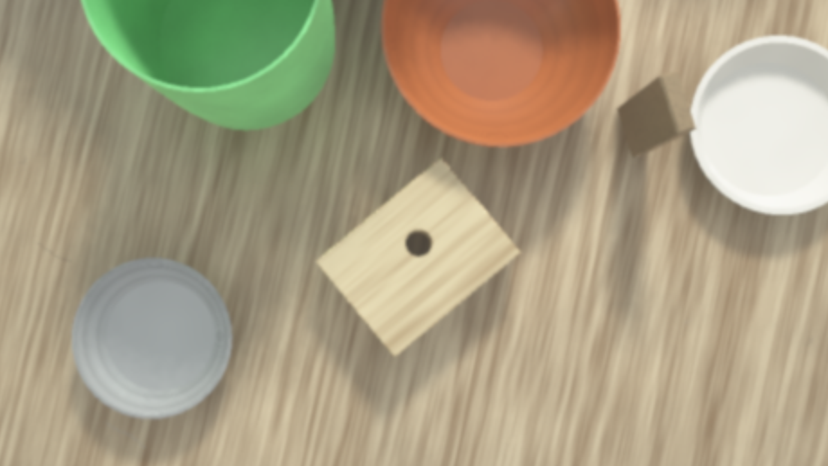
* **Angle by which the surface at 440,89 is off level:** 38 degrees
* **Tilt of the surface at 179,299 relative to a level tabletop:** 0 degrees
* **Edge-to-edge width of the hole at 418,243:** 0.01m
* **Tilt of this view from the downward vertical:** 3 degrees
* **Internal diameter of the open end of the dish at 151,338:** 0.06m
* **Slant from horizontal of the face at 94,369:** 53 degrees
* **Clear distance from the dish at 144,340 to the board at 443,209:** 0.04m
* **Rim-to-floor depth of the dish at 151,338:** 0.01m
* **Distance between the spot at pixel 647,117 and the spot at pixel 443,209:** 0.08m
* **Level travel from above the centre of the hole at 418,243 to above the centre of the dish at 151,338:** 0.11m
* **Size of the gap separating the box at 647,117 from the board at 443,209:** 0.06m
